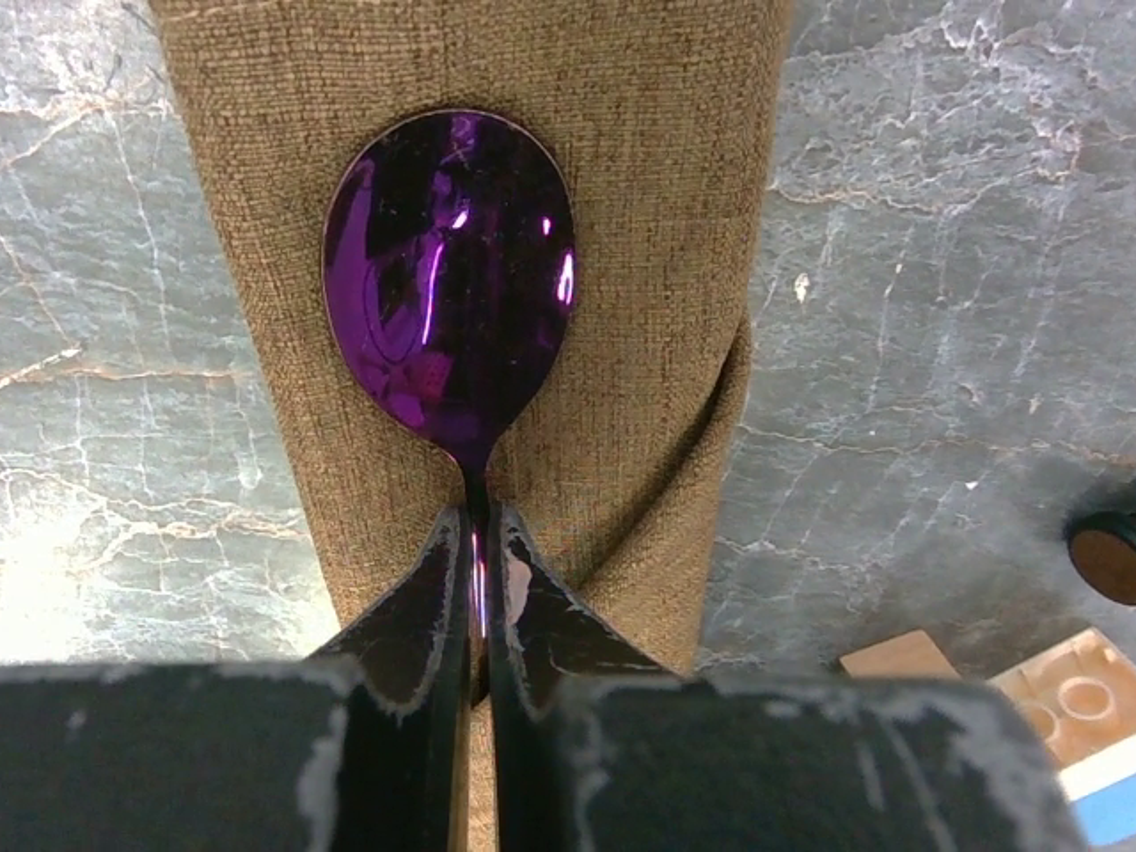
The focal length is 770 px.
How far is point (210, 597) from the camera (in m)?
0.178
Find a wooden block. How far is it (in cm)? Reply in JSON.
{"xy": [1112, 726], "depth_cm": 21.0}
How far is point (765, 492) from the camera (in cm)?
18.2
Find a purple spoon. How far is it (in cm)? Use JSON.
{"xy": [448, 258], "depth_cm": 12.2}
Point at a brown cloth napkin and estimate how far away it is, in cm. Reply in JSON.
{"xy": [631, 78], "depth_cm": 12.4}
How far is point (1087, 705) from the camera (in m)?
0.217
